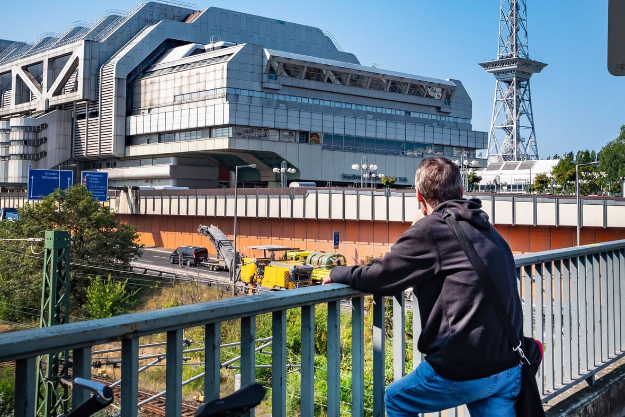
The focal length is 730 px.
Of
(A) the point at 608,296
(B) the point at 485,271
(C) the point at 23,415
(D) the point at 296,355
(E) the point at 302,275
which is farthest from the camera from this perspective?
(E) the point at 302,275

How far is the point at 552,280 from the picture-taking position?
5.04 m

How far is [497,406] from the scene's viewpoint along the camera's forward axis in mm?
3295

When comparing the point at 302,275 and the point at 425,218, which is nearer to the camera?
the point at 425,218

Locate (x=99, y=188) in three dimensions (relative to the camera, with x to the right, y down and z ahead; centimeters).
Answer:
(-1668, -164, 5804)

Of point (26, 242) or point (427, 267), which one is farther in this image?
point (26, 242)

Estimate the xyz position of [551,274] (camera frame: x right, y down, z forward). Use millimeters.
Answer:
(1686, 465, 5064)

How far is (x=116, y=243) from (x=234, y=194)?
1252 cm

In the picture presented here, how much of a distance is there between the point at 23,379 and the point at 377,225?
153 ft

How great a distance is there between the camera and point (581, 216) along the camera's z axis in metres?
37.0

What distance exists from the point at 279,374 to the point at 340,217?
4659 cm

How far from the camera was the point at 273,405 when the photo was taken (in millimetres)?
3134

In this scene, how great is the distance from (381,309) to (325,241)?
1909 inches

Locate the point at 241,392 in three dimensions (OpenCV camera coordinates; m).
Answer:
(-0.25, 0.66, 2.66)

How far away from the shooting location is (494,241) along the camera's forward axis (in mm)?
3182

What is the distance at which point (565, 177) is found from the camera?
75.4 meters

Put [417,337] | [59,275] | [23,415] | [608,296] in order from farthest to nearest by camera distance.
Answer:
1. [59,275]
2. [608,296]
3. [417,337]
4. [23,415]

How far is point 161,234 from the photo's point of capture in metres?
68.5

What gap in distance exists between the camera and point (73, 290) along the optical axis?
44.9 meters

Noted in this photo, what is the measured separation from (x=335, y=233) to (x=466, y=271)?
46.9 meters

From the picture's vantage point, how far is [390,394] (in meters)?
3.37

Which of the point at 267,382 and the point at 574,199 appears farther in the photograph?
the point at 574,199

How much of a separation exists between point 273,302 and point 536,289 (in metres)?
2.47
